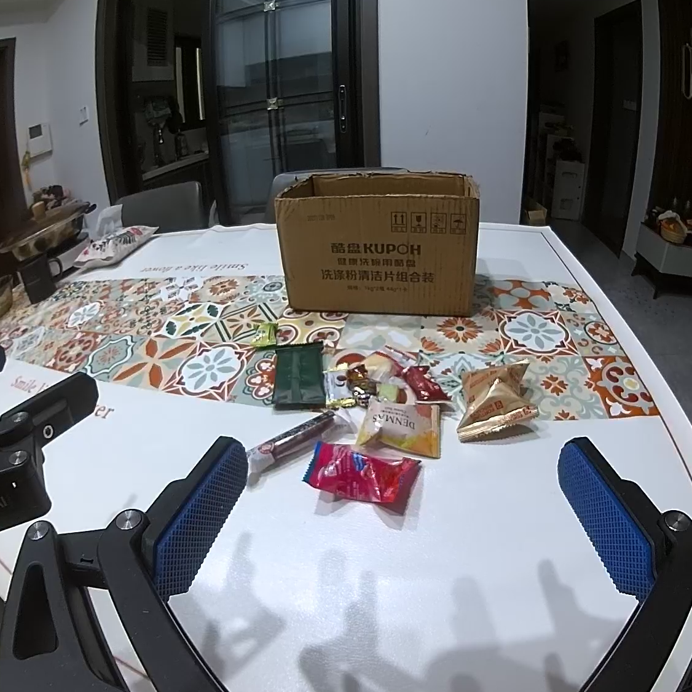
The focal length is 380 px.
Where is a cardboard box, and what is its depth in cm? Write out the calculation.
Position in the image: (385, 242)
Opposite edges: (279, 243), (476, 243)
Apparent span = 476 - 279 = 197 px
Real span ≈ 22.7 cm
Depth = focal length × real span / apparent span = 380 × 22.7 / 197 = 43.8 cm
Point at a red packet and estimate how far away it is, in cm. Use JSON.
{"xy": [337, 470], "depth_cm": 24.2}
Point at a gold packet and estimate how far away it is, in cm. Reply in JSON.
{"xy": [498, 403], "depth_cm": 29.2}
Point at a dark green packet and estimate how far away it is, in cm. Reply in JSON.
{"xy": [300, 386], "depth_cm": 34.4}
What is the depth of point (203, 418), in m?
0.314
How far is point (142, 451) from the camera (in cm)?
27.3
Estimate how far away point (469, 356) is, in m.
0.395
